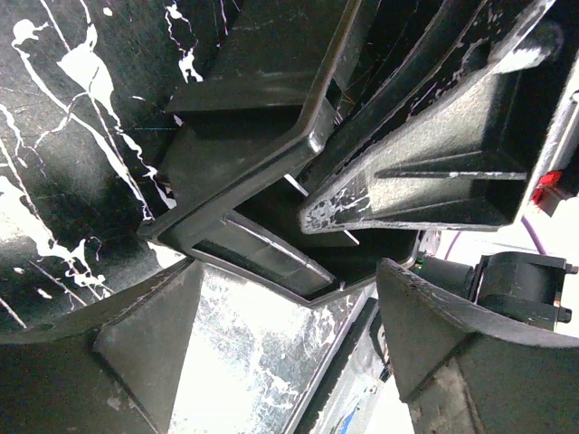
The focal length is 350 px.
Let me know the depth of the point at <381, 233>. about 7.2in
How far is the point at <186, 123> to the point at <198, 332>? about 4.0in
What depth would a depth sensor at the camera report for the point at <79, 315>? about 3.3in
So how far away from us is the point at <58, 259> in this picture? about 4.8in
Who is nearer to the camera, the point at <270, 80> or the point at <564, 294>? the point at <270, 80>
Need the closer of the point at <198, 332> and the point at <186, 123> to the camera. the point at <186, 123>
